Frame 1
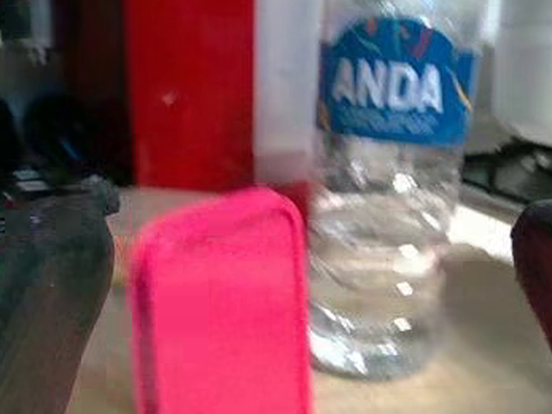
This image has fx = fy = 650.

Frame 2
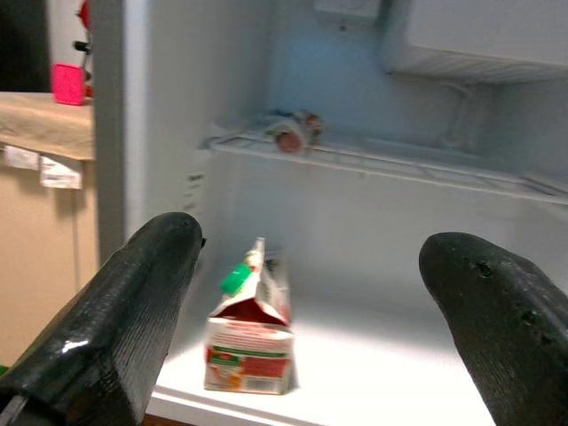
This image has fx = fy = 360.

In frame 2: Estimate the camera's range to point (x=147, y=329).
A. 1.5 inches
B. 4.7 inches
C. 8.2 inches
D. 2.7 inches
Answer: D.
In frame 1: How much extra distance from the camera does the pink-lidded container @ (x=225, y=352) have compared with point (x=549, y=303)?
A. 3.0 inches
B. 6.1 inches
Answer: A.
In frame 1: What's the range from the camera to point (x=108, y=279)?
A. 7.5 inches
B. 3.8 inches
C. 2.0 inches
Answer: B.
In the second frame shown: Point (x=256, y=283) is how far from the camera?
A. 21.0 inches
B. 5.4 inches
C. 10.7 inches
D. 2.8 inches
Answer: C.
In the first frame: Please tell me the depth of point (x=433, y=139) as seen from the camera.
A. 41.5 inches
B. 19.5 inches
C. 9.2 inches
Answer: C.
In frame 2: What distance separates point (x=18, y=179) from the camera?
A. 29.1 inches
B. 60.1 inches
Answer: A.
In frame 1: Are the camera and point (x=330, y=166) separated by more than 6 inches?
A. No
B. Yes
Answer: B.
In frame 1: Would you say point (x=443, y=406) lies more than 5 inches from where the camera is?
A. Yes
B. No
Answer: A.
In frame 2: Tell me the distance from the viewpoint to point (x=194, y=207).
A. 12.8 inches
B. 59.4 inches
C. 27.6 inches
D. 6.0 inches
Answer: A.
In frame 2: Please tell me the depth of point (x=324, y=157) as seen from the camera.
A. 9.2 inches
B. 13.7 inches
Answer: B.
